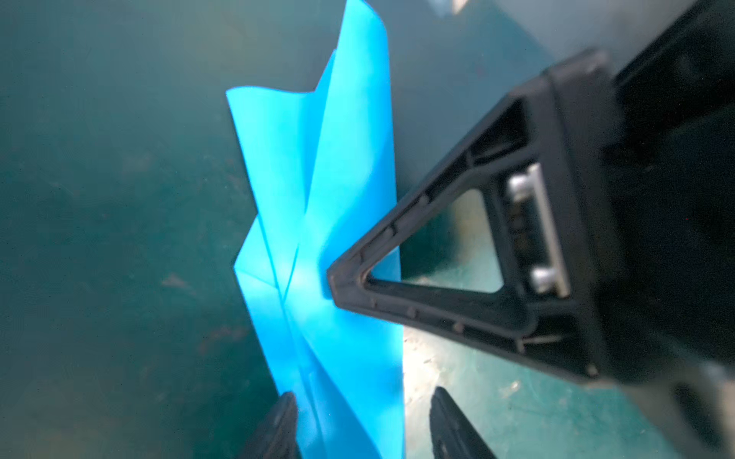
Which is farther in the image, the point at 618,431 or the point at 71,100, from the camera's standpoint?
the point at 618,431

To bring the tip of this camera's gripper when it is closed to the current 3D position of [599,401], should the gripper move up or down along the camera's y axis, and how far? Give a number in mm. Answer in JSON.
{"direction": "down", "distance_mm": 46}

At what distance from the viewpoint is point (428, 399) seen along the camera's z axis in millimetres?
119

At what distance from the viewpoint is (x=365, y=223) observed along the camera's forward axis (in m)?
0.105

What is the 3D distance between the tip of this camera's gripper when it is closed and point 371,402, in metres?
0.018

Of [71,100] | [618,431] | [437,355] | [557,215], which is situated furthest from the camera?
[618,431]

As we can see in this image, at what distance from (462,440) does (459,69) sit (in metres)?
0.154

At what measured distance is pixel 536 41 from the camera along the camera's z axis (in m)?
0.160

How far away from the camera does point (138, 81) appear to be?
0.287 ft

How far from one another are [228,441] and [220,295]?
4.8cm

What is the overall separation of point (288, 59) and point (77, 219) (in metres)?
0.090

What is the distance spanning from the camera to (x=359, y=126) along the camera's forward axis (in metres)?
0.103

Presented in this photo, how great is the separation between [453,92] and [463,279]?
0.298 feet

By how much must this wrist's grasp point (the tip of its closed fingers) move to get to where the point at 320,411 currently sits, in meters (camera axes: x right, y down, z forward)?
(-0.017, 0.012, 0.006)

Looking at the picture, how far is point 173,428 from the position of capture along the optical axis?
85mm

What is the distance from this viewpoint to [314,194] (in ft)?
0.328

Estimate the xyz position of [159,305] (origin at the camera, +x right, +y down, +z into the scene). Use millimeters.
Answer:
(-69, 21, 86)

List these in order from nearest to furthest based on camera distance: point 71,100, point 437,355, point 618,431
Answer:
1. point 71,100
2. point 437,355
3. point 618,431

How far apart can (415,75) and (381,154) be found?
5.1 cm

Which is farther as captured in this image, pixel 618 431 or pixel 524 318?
pixel 618 431

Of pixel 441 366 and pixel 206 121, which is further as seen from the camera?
pixel 441 366

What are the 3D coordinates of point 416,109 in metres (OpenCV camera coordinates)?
(0.025, -0.059, 0.126)

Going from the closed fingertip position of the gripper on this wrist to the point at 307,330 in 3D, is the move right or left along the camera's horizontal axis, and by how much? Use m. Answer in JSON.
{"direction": "left", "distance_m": 0.021}

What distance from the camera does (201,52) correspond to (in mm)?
95

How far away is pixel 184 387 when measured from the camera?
0.087m

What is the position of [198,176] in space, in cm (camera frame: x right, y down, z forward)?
(-6.0, -2.1, 9.2)

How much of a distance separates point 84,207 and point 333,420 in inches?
4.34
